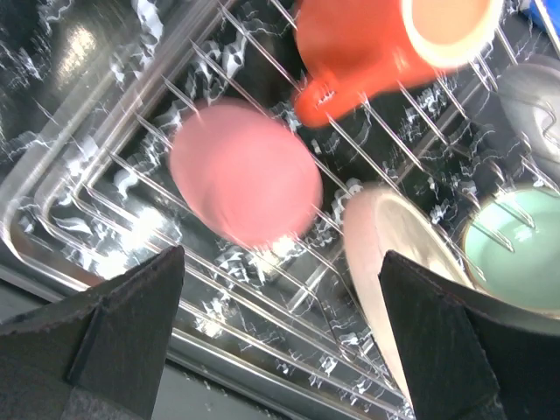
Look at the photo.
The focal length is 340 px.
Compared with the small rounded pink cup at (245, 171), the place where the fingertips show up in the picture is lower.
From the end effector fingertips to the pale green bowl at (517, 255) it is 29.7 cm.
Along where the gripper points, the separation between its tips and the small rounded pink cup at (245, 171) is 2.7 cm.
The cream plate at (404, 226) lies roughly 13.8 cm from the fingertips.
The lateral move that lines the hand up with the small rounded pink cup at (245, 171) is 1.4 cm to the left.
